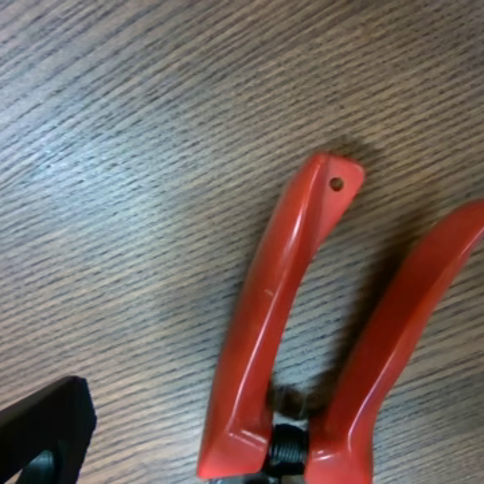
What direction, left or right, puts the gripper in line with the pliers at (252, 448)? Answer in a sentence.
The side of the gripper that the pliers at (252, 448) is on is the left.
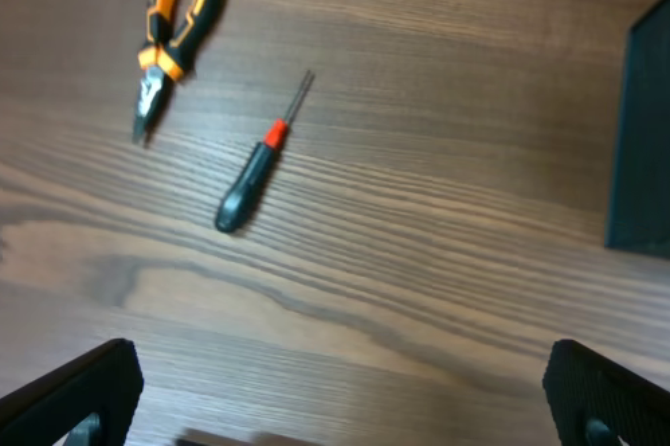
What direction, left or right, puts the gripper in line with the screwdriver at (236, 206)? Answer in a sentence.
The side of the gripper that the screwdriver at (236, 206) is on is the left.
